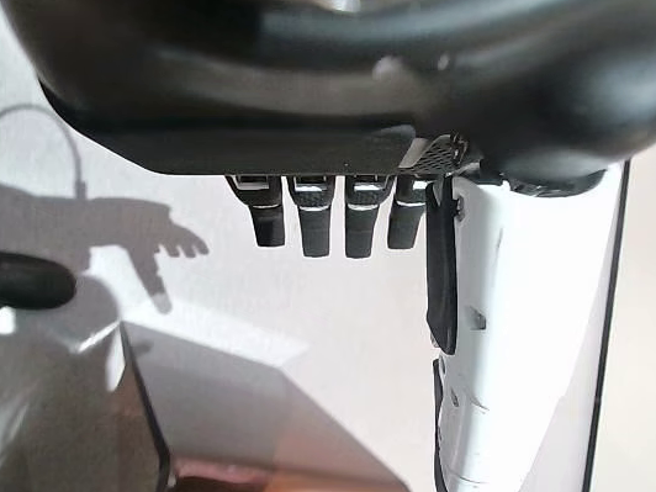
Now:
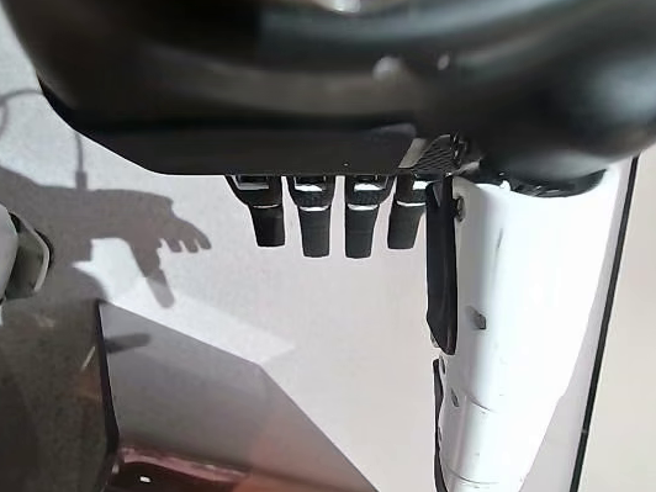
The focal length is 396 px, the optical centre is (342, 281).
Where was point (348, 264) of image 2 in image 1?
[349, 264]
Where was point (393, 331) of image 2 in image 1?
[402, 322]
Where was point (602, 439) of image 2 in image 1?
[613, 407]
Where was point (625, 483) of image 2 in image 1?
[638, 448]
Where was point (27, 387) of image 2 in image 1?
[64, 409]
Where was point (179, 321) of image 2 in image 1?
[198, 333]
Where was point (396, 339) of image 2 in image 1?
[405, 330]
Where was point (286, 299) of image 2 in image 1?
[297, 301]
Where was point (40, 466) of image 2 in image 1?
[83, 481]
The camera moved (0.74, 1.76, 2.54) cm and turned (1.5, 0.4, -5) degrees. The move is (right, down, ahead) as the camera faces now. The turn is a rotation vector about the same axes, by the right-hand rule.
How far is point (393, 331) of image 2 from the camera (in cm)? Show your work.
Same point in image 1: (402, 322)
Lens distortion: small
Corrected for the turn = (402, 322) rotated by (-1.5, -0.4, 5) degrees = (395, 337)
Shift in y = 337 - 331 = 6 px, too small to triangulate
Depth: about 86.7 cm
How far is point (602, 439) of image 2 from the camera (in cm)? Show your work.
Same point in image 1: (613, 407)
Lens distortion: small
Corrected for the turn = (613, 407) rotated by (-1.5, -0.4, 5) degrees = (599, 441)
Shift in x = 599 - 602 = -3 px, too small to triangulate
Depth: about 117.3 cm
